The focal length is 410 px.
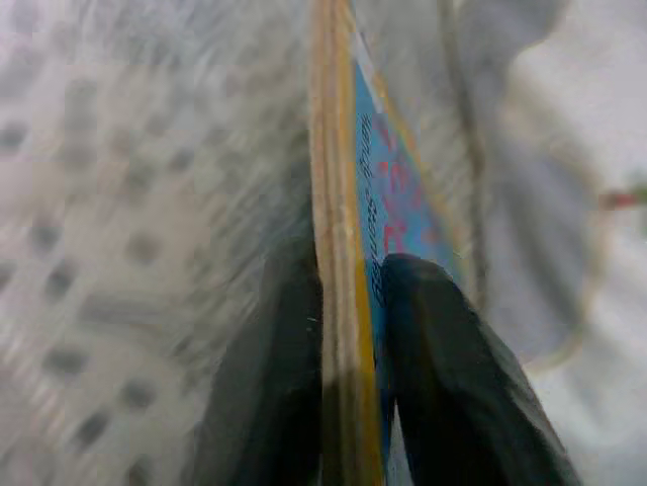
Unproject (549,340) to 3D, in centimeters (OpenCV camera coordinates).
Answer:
(12.3, 5.4, 22.5)

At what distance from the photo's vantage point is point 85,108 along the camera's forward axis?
115 millimetres

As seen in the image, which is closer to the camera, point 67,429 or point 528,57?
point 67,429

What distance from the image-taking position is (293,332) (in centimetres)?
6.2

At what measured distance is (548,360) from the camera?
0.220 metres

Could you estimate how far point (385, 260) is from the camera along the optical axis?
85 millimetres

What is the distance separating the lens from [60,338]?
0.090 m

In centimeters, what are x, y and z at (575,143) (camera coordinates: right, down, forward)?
(15.9, -6.3, 26.1)

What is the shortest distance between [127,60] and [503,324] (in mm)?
223

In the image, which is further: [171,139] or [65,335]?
[171,139]

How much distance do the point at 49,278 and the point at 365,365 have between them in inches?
2.95

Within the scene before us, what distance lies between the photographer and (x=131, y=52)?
132mm

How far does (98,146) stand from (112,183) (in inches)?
0.47

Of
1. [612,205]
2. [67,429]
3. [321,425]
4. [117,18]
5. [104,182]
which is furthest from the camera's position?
[612,205]

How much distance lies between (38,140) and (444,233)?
0.195 meters

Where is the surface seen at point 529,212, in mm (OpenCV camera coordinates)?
(136, -20, 274)

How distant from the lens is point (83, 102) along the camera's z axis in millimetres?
115

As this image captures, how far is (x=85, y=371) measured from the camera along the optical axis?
90 mm

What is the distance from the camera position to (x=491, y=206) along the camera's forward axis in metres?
0.294

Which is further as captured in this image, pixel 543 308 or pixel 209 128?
pixel 543 308

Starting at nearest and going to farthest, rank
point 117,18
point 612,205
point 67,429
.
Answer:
point 67,429
point 117,18
point 612,205

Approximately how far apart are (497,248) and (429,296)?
22.3 centimetres
